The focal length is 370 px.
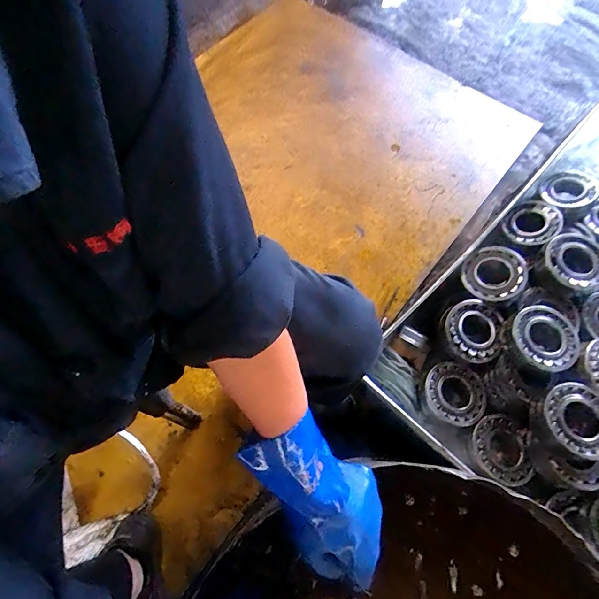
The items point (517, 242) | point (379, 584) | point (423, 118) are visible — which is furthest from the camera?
point (423, 118)

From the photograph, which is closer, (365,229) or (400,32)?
(365,229)

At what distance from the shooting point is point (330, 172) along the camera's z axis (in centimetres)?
110.0

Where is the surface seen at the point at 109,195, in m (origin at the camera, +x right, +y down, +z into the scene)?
(-0.099, -0.054, 0.192)

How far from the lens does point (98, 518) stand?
0.710m

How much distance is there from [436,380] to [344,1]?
5.537 feet

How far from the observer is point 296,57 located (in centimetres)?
137.8

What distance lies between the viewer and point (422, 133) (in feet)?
3.638

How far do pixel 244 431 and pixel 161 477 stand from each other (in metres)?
0.186

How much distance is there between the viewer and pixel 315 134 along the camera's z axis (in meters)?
1.173

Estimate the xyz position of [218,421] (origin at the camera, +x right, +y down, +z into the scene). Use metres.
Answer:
(-0.177, 0.267, 0.806)

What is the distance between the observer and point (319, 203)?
1063mm

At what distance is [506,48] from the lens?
51.33 inches

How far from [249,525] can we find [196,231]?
0.419m

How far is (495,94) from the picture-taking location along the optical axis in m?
1.266

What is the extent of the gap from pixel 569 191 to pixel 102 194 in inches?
38.34

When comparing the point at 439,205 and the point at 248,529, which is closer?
the point at 248,529

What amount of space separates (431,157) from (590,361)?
733 millimetres

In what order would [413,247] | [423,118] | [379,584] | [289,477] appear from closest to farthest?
1. [289,477]
2. [379,584]
3. [413,247]
4. [423,118]

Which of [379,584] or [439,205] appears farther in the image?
[439,205]

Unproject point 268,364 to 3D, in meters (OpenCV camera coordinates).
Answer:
(-0.026, 0.055, 0.308)

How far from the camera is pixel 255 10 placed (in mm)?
1544

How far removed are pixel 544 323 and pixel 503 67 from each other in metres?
1.065
